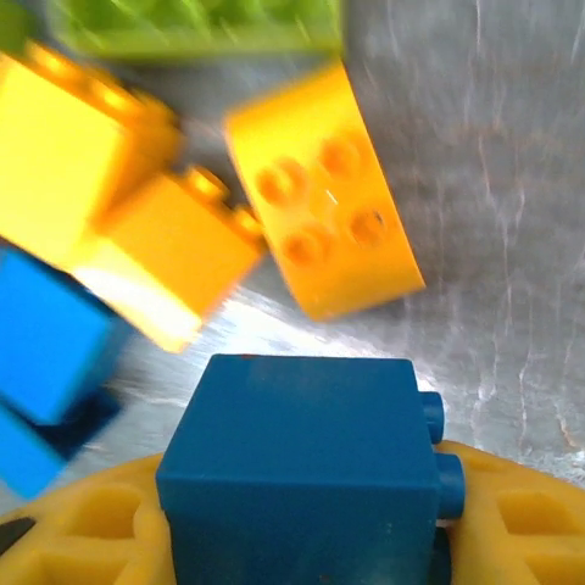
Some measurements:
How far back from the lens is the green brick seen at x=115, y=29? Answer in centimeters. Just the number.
10.8
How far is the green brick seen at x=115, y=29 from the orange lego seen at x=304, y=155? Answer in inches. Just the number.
2.0
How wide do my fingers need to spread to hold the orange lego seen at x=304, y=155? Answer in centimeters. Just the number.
3.1
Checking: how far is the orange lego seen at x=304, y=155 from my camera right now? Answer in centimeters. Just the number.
11.0
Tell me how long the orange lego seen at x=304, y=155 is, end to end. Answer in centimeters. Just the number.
5.7
